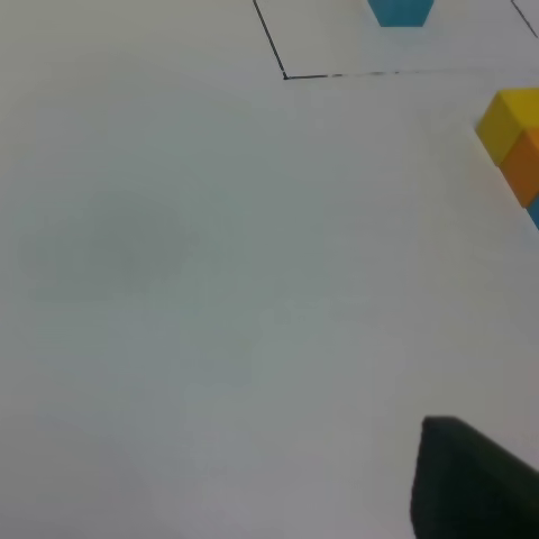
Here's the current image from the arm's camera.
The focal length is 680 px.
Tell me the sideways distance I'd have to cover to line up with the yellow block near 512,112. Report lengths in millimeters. 220 millimeters right
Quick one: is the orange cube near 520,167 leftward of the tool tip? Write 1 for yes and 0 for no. 0
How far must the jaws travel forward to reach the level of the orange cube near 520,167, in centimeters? around 35.5 centimeters
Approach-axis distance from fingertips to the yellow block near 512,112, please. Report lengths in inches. around 14.5 inches
